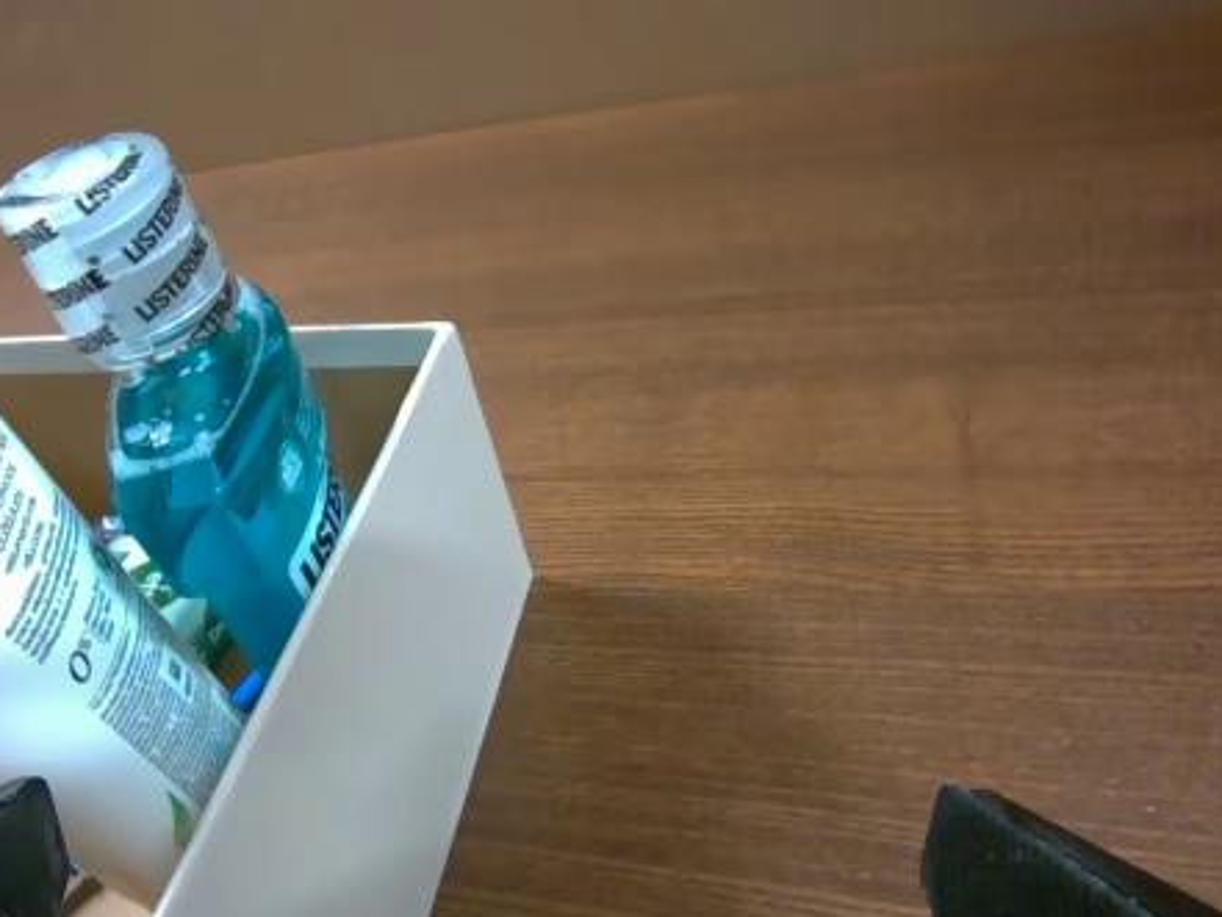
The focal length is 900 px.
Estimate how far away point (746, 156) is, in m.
0.479
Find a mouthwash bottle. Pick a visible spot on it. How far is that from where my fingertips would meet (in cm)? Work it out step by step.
Where the fingertips would meet: pixel (516, 825), depth ≈ 9.5 cm
Mouthwash bottle: pixel (228, 486), depth ≈ 16.8 cm
Ahead = object depth − fingertip depth = 16.8 − 9.5 = 7.3 cm
Right of the fingertips ≈ -5.4 cm
Down from the fingertips ≈ -3.7 cm
Total distance = √(ahead² + right² + down²) = √(7.3² + (-5.4)² + (-3.7)²) = 9.8 cm
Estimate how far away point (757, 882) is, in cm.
21.9
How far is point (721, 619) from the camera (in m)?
0.275
